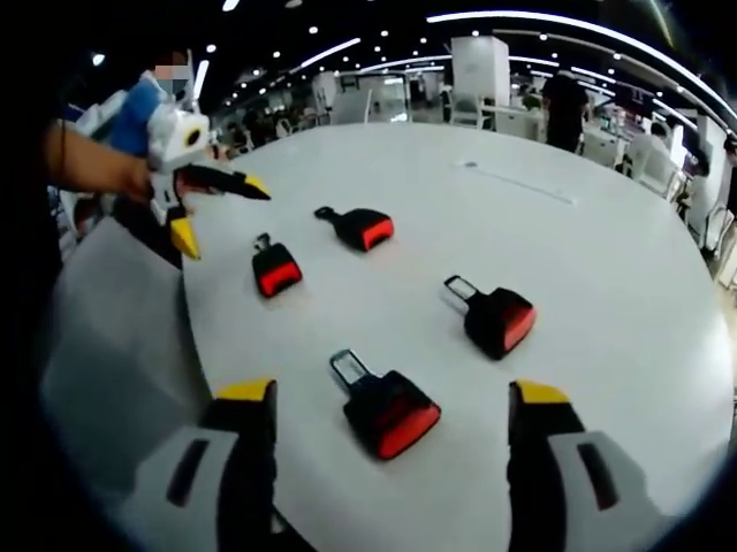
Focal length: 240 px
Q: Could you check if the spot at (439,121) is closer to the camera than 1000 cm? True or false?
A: true
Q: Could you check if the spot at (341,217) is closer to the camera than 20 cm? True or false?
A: false
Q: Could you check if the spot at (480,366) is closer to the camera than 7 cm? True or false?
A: false
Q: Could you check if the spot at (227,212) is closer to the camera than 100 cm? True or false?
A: true
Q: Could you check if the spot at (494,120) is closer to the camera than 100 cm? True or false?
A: false
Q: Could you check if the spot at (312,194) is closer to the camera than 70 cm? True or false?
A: true
